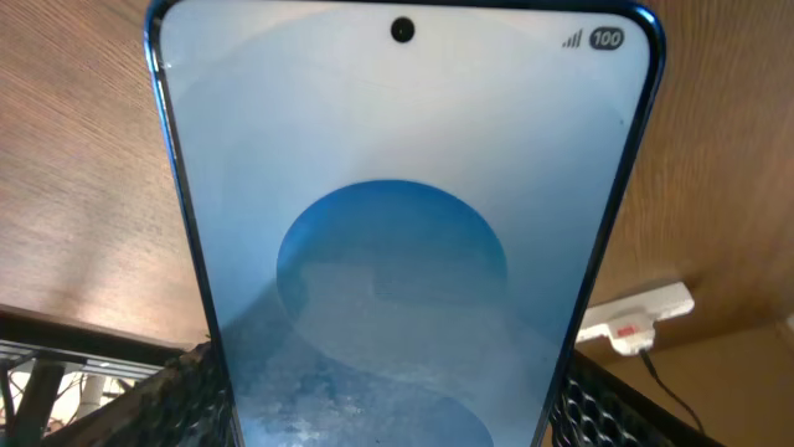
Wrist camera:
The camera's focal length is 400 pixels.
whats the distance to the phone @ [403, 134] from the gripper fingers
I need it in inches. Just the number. 2.2
